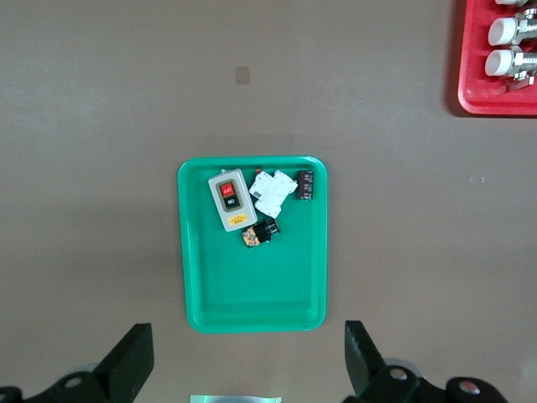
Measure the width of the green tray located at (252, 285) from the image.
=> approximately 0.267 m
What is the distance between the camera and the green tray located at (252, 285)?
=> approximately 0.633 m
